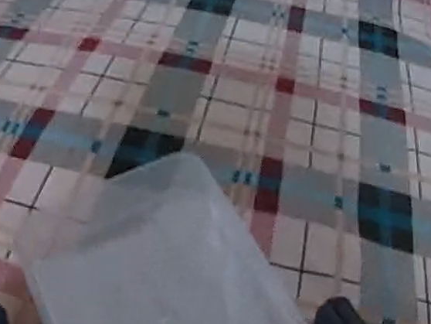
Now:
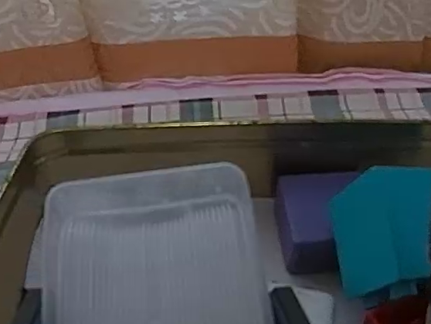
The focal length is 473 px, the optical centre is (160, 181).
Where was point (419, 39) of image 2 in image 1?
out of view
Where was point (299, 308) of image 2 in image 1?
on the gripper
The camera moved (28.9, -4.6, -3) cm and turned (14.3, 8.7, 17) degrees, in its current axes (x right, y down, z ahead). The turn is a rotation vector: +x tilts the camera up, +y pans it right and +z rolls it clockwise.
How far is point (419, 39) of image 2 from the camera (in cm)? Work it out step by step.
Match in image 1: out of view, so can't triangulate
Estimated depth ≈ 31.2 cm
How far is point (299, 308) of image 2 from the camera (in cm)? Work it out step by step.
Match in image 1: it moves with the camera, so can't triangulate
Estimated depth ≈ 10.6 cm
